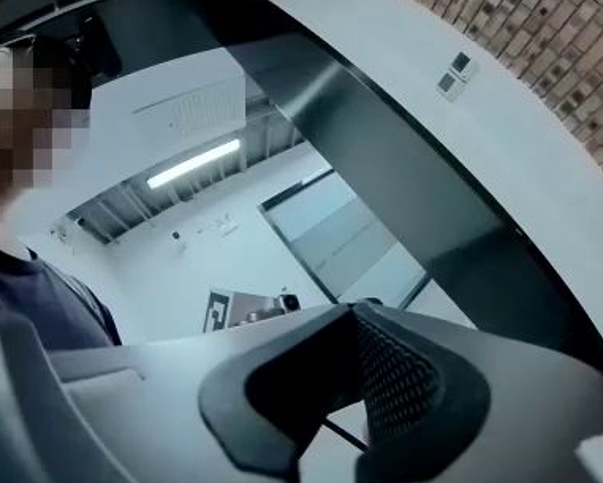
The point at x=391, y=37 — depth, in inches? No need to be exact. The camera is 29in from the point at x=391, y=37.
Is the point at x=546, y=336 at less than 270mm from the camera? No
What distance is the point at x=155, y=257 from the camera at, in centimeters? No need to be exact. Around 352cm.
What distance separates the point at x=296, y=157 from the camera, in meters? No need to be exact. Maybe 4.36m.
